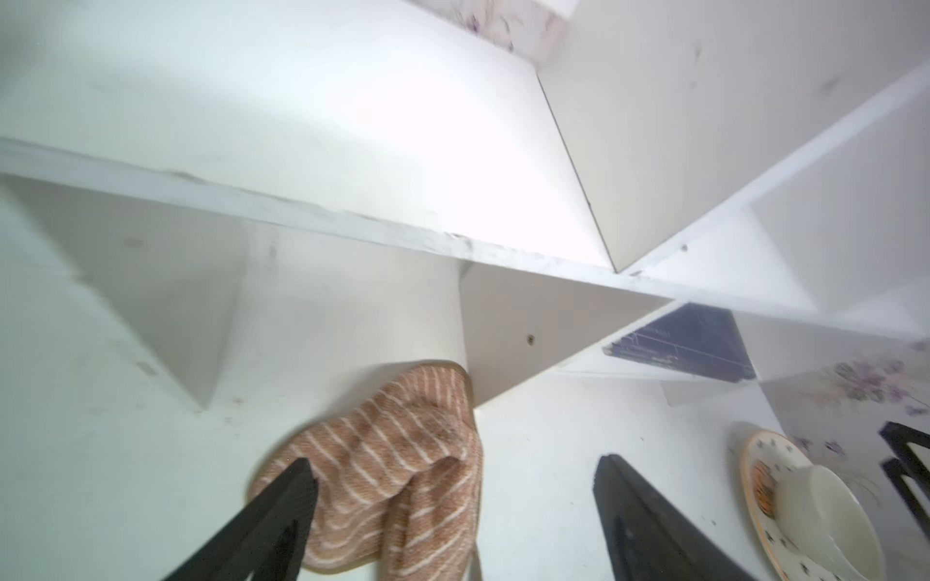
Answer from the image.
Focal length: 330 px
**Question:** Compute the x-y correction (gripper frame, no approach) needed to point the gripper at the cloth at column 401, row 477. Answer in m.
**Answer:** left by 0.042 m, down by 0.138 m

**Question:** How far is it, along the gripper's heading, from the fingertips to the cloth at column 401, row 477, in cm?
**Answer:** approx. 9.3 cm

